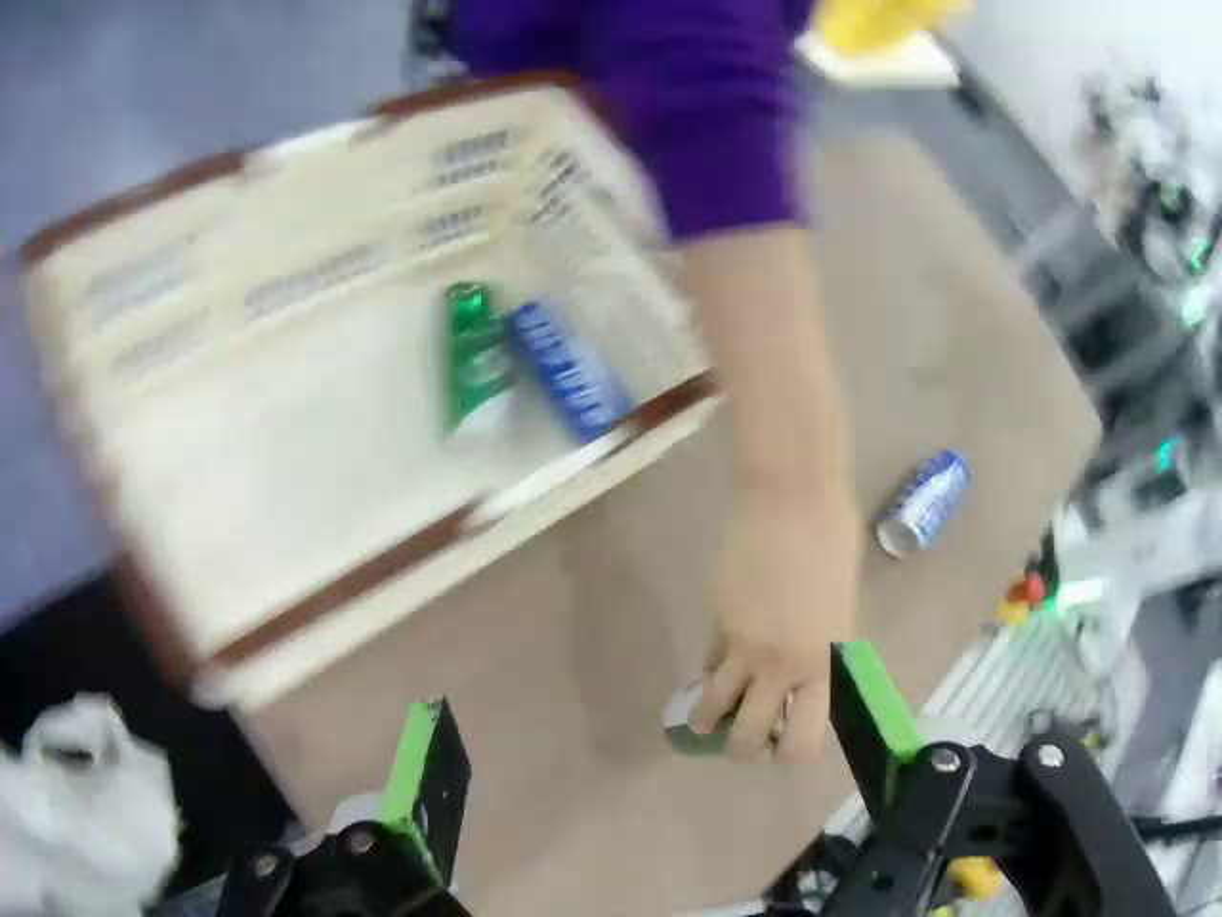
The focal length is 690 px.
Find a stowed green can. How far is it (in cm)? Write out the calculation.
Pixel: (482, 367)
Opposite edges: (450, 357), (509, 356)
Size in the image = √((509 − 450)² + (357 − 356)²) = 59 px
Physical size ≈ 4.5 cm
Distance = focal length × physical size / size in the image = 690 × 4.5 / 59 = 52.6 cm
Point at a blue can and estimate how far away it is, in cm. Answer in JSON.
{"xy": [927, 501], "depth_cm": 64.1}
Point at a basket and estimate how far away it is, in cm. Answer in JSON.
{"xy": [239, 316], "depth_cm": 43.9}
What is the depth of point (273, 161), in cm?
32.6
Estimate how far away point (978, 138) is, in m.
2.665
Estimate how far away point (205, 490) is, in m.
0.424
